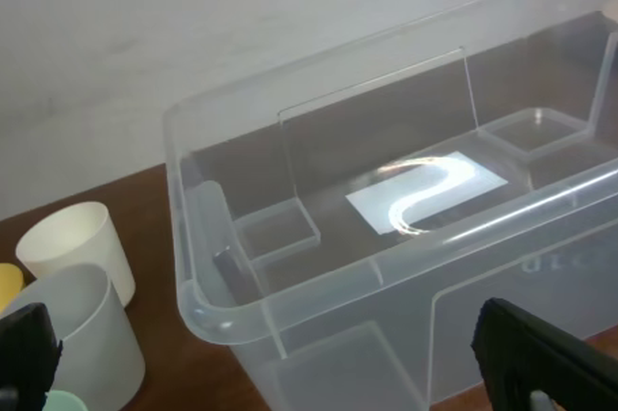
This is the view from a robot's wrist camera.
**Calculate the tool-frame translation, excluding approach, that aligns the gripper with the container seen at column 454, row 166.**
right by 6.9 inches / down by 4.4 inches

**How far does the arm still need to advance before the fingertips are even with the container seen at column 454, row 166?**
approx. 12.2 inches

